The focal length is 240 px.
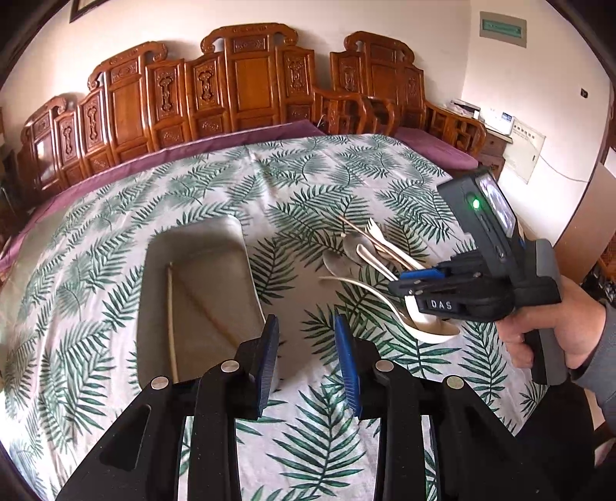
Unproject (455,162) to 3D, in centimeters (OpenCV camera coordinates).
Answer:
(72.9, -49.2, 92.7)

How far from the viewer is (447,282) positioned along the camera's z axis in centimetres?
18.0

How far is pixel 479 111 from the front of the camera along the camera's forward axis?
3.997ft

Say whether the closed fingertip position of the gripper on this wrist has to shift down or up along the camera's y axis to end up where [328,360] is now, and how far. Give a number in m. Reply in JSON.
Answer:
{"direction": "down", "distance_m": 0.060}

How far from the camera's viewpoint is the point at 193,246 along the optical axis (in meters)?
0.288

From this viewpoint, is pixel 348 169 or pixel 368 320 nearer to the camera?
pixel 368 320

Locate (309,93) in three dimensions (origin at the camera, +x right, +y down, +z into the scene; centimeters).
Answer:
(1.1, -92.3, 106.2)

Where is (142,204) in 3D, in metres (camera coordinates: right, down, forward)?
(-0.350, -0.122, 0.401)

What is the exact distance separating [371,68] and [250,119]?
0.810m

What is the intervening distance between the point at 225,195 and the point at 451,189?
0.381m

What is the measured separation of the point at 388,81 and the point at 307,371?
1.618m

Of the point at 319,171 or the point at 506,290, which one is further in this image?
the point at 319,171

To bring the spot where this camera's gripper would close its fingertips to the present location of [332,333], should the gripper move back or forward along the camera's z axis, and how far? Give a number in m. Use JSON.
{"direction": "forward", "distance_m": 0.106}

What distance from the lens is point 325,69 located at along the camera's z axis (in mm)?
1031

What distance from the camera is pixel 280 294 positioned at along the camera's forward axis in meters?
0.267

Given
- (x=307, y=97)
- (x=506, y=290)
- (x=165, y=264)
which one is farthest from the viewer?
(x=307, y=97)

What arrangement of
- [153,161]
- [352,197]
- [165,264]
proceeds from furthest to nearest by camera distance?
1. [153,161]
2. [352,197]
3. [165,264]

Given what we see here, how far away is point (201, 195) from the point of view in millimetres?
414

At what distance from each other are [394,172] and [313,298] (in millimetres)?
402

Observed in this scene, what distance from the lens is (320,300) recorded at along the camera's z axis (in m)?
0.264

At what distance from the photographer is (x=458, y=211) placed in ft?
0.442

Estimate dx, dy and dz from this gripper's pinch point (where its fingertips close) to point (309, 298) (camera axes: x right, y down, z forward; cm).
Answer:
(0.2, 0.5, 13.5)

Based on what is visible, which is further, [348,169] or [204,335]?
[348,169]

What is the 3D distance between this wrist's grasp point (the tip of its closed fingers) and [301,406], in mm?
108

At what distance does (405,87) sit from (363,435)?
68.59 inches

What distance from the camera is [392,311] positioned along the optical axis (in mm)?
254

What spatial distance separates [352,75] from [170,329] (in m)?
1.497
